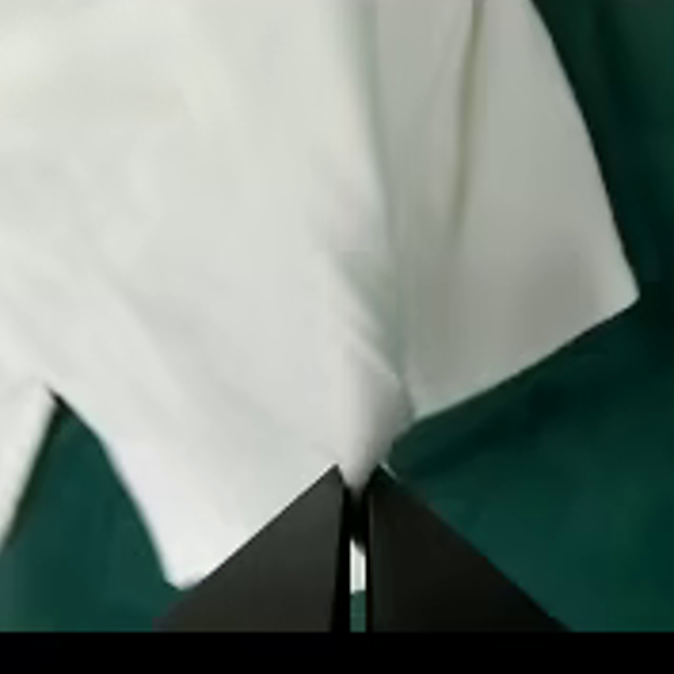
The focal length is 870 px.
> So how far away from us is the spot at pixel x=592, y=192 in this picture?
21.0 cm
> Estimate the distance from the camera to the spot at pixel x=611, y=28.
20.2 cm
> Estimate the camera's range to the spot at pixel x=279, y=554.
12.3 cm
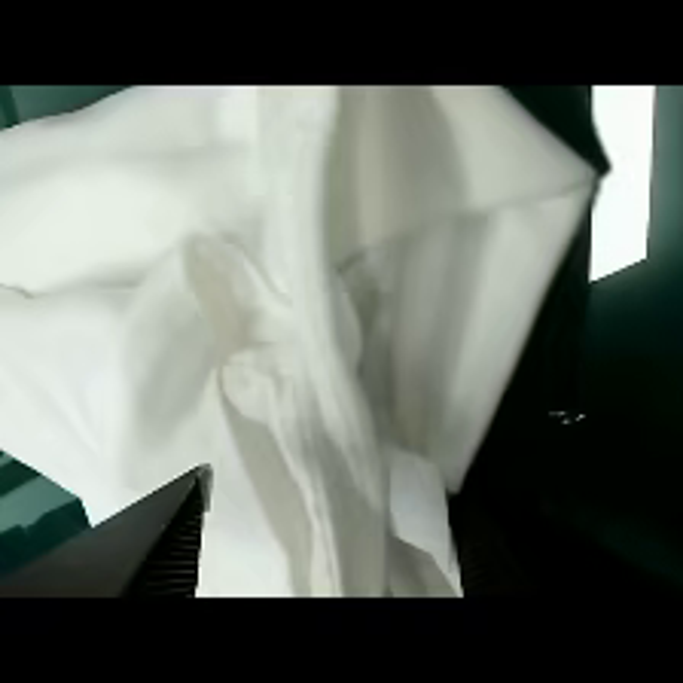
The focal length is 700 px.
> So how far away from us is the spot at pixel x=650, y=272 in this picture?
13.6 cm
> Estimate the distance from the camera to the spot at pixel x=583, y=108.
13.3 cm
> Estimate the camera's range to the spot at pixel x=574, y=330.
15.2 cm
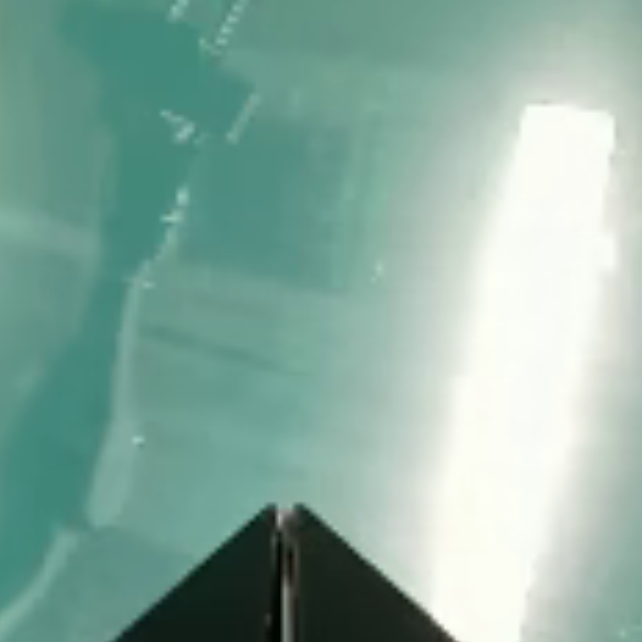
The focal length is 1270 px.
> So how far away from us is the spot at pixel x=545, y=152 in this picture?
46.0 cm
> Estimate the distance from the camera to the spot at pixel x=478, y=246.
47.2 cm
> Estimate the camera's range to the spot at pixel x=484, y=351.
47.3 cm
